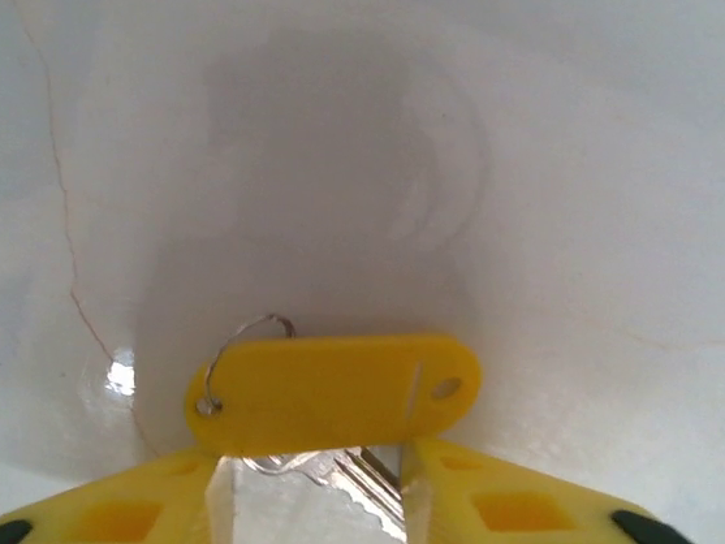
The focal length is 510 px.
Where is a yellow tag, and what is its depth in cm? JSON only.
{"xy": [294, 396], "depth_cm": 7.8}
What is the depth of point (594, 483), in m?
0.095
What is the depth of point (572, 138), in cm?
7.7
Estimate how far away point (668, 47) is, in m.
0.073
